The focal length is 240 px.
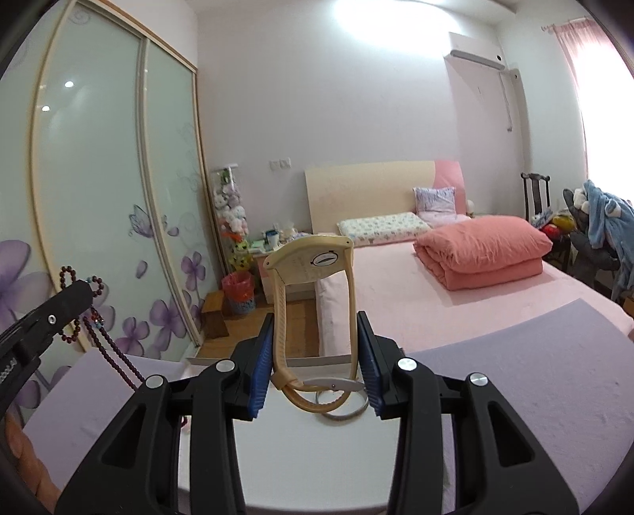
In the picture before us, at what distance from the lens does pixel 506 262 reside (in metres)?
0.91

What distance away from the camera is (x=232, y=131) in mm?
1883

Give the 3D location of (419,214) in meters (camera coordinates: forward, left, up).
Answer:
(1.944, -0.871, 0.366)

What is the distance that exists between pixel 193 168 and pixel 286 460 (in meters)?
2.10

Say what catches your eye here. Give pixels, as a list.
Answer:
- silver bangle (349, 404)
- cream plastic wristwatch (313, 313)

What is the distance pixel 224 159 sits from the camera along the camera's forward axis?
6.438 feet

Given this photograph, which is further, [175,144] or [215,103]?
[215,103]

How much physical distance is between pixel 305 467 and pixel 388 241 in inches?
63.84

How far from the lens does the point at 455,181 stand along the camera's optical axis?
1956mm

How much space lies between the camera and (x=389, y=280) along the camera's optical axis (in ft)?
3.96

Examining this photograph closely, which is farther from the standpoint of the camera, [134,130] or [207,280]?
[207,280]

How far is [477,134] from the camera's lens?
187.9cm

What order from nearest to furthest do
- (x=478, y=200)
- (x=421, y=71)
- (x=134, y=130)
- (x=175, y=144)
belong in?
(x=134, y=130) < (x=175, y=144) < (x=421, y=71) < (x=478, y=200)

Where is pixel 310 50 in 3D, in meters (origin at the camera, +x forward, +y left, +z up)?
(1.640, 0.058, 1.888)

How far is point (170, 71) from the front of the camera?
1.22 meters

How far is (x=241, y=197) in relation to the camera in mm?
2080

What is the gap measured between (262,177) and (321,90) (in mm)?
947

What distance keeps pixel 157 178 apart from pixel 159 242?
1.342 ft
